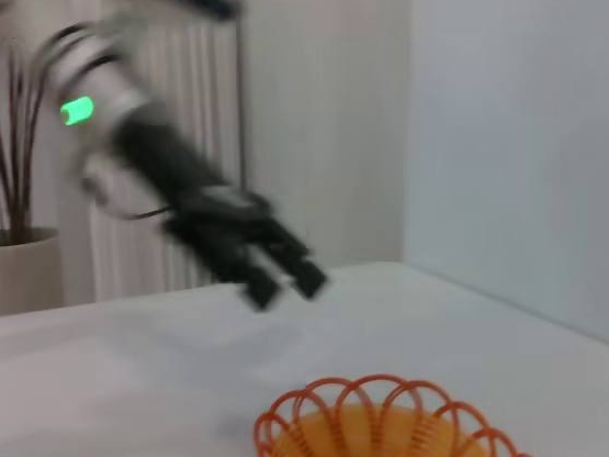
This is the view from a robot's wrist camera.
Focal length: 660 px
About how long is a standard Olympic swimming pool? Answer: A standard Olympic swimming pool is 50 metres long.
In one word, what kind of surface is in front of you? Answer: Table
Report the point-to-point distance between the basket at (x=394, y=439) and point (x=70, y=437). Tell me briefly. Answer: Looks like 240 mm.
which of point (x=542, y=326) and point (x=504, y=398) does the camera see from farther away
Answer in a sentence. Answer: Point (x=542, y=326) sits farther back.
Which is farther from the spot the photo was taken from, point (x=405, y=370) or point (x=70, y=437)? Answer in a sentence. Answer: It's point (x=405, y=370).
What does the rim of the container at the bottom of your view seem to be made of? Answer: It seems to be made of thin, looped strands of plastic or wicker.
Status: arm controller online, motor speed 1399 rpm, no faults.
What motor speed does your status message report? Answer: 1399 rpm
Measured from the camera, is the basket at (x=394, y=439) farther than point (x=154, y=380)? Answer: no
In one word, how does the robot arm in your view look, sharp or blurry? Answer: Blurry
